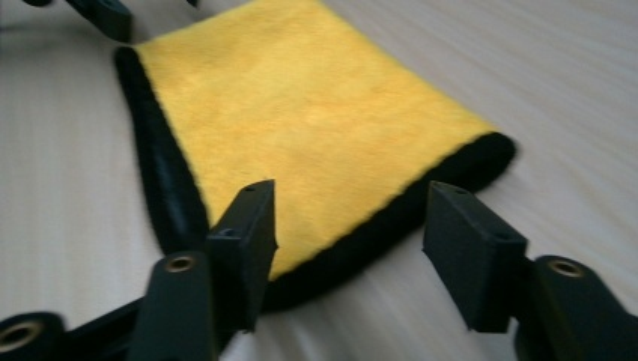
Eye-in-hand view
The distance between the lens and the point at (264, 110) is 7.4 in.
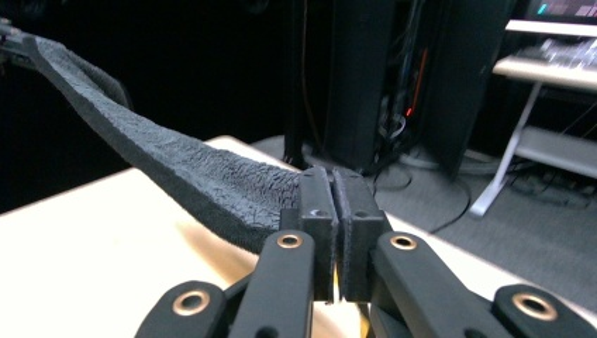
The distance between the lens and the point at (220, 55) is 49.5 in.
